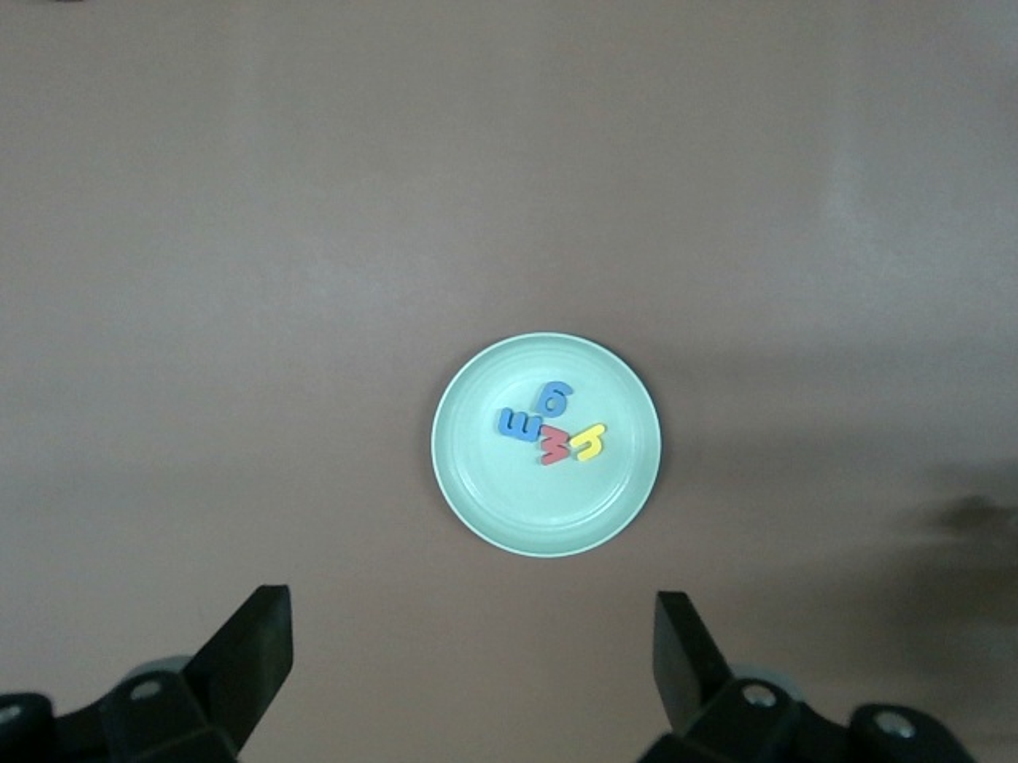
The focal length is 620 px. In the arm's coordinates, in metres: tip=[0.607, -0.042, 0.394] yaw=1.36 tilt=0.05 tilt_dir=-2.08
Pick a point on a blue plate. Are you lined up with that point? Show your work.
Blue plate: at (500, 420)
Where the gripper would land: (525, 425)
Error right in the picture ≈ -0.023 m
Error up in the picture ≈ 0.005 m
Picture right, in the arm's axes = (cos(yaw), sin(yaw)) = (cos(1.36), sin(1.36)) = (0.209, 0.978)
Picture up, in the arm's axes = (-sin(yaw), cos(yaw)) = (-0.978, 0.209)
Move = error right × picture right + error up × picture up = -0.023 × (0.209, 0.978) + 0.005 × (-0.978, 0.209) = (-0.010, -0.021) m
Target = tip + move = (0.607, -0.042) + (-0.010, -0.021) = (0.597, -0.063) m
Distance to move = √((-0.010)² + (-0.021)²) = 0.023 m
Lined up (within 0.02 m)? 0.023 ≥ 0.02, so no
